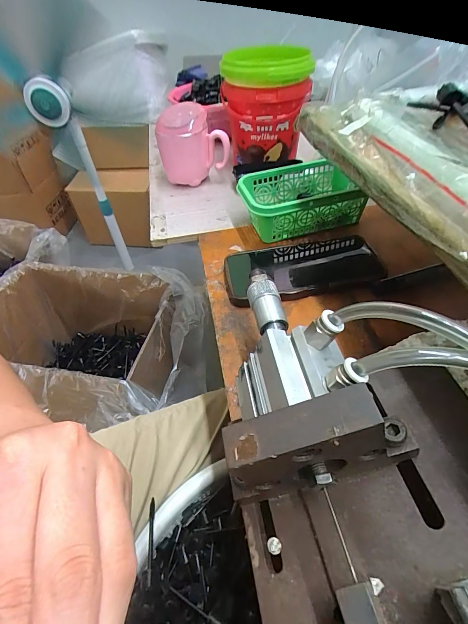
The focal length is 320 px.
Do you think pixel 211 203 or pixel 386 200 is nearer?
pixel 386 200

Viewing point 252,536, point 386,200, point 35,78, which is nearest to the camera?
point 252,536

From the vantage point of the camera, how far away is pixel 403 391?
7.98 inches

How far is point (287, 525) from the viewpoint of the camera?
0.596 ft

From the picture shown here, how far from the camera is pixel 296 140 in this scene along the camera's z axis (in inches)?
20.16

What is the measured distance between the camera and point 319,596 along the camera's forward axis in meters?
0.159

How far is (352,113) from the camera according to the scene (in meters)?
0.283

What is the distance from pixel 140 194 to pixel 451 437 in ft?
4.758

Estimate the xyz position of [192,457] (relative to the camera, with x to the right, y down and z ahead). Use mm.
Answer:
(-51, 178, 395)

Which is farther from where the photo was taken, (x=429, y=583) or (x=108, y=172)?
(x=108, y=172)

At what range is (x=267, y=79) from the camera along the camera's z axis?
0.409 metres

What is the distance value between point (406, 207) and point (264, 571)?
22.3 cm

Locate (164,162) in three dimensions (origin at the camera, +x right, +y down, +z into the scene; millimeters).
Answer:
(-114, -245, 528)

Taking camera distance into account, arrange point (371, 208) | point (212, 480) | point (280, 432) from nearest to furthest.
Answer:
1. point (280, 432)
2. point (212, 480)
3. point (371, 208)

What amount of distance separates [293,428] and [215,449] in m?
0.305

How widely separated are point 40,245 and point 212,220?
0.727 metres

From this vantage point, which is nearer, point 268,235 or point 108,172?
point 268,235

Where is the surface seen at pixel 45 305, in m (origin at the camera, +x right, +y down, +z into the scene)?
(-0.536, -0.018, 0.916)

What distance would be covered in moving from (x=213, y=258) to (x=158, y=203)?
181 millimetres

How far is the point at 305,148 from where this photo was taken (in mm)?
533

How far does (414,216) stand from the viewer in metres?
0.190

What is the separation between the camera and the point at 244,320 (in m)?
0.322

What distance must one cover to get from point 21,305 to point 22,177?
102.3cm
